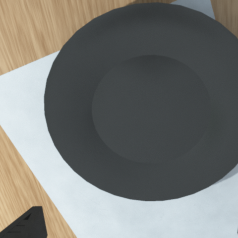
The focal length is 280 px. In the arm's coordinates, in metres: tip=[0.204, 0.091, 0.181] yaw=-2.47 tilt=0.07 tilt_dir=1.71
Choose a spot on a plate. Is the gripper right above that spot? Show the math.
Plate: at (153, 101)
Going straight down, the gripper lands at: (144, 95)
Gap right in the picture ≈ 0.007 m
Gap up in the picture ≈ -0.007 m
Picture right, in the arm's axes = (cos(yaw), sin(yaw)) = (cos(-2.47), sin(-2.47)) = (-0.783, -0.622)
Picture up, in the arm's axes = (-sin(yaw), cos(yaw)) = (0.622, -0.783)
Move = gap right × picture right + gap up × picture up = 0.007 × (-0.783, -0.622) + (-0.007) × (0.622, -0.783) = (-0.010, 0.001) m
Goal = tip + move = (0.204, 0.091) + (-0.010, 0.001) = (0.194, 0.092) m
Distance to move = √((-0.010)² + 0.001²) = 0.010 m
Lined up (within 0.02 m)? 0.010 < 0.02, so yes
